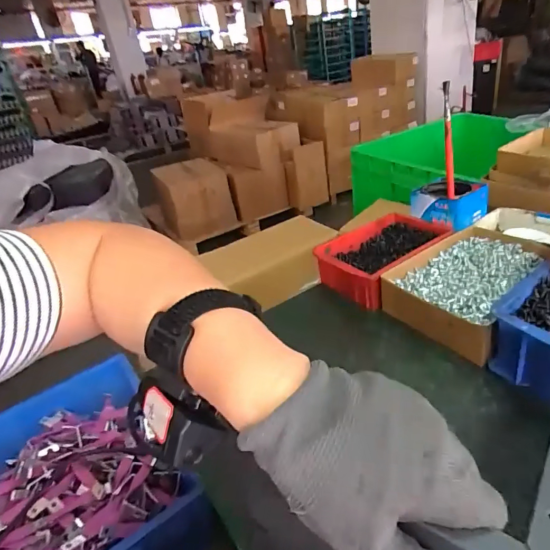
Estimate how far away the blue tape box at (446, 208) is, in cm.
68.9
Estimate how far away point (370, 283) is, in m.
0.623
